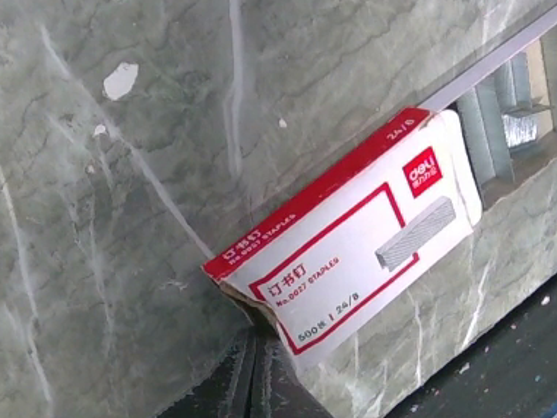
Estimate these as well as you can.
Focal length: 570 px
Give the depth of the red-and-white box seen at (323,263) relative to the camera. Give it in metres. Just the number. 0.140
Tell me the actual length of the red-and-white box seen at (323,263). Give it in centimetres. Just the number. 6.7
